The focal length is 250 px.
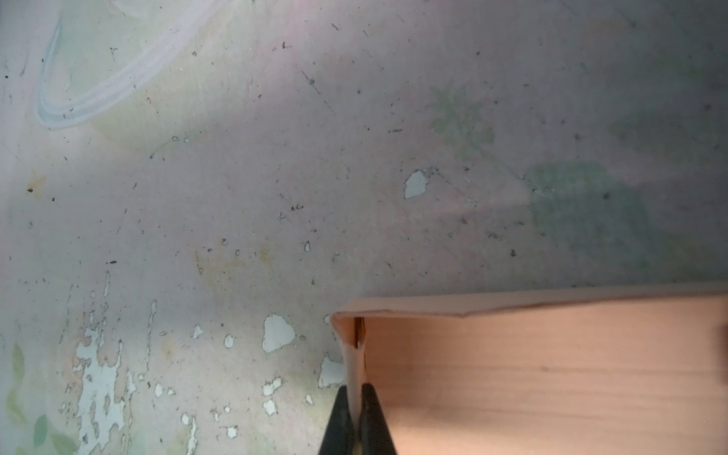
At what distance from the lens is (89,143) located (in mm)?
183

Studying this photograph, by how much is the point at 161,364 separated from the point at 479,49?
0.236m

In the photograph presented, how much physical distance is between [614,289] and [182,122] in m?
0.229

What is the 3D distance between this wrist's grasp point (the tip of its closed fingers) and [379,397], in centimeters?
2.9

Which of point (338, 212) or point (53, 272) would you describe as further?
point (53, 272)

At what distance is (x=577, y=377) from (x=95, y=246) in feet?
0.931

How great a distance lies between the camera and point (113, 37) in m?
0.175

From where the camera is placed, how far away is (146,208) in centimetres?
16.6

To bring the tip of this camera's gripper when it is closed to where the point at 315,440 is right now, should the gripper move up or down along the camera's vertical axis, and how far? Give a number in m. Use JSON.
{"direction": "down", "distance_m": 0.041}

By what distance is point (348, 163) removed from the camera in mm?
127

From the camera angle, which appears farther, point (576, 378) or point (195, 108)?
point (195, 108)

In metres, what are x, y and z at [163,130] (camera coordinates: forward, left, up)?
(0.162, 0.121, 0.070)

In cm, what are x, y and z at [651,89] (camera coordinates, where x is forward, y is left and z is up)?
(9.3, -10.8, 5.4)

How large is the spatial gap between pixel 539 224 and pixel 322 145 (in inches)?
4.09

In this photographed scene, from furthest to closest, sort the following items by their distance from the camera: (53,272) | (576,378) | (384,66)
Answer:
(53,272), (384,66), (576,378)

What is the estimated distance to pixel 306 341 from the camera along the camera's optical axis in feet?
0.435

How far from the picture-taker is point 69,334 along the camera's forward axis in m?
0.189

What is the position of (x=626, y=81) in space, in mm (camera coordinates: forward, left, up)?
(96, -101, 58)

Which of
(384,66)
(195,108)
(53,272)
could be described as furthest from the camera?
(53,272)

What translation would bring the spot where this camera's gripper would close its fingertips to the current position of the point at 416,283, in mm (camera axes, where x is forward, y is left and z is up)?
(23, -29, 36)

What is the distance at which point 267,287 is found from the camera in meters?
0.140

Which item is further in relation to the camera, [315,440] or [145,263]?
[145,263]

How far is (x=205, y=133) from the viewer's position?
0.500ft

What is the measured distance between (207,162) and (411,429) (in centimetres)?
17.1

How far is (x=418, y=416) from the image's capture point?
11.3cm

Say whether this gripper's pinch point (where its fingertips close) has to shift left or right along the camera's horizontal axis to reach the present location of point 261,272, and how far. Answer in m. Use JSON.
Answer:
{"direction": "left", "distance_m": 0.050}

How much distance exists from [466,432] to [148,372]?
19.1 cm
